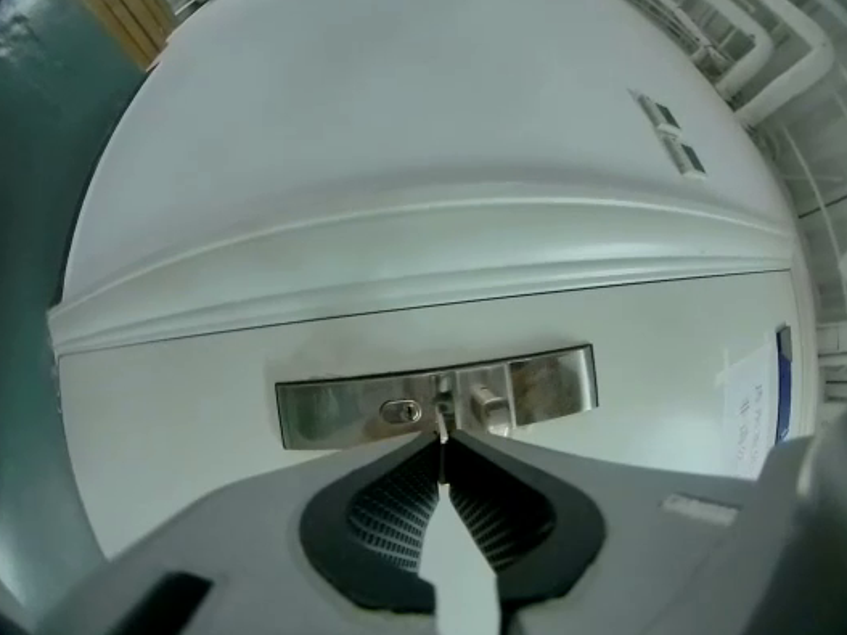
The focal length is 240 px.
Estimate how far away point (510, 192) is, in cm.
21.9
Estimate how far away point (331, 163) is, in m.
0.244
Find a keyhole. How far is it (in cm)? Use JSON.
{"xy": [400, 412], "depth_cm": 21.3}
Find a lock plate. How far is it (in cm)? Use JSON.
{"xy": [542, 386], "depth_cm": 21.9}
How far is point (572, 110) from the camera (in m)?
0.274
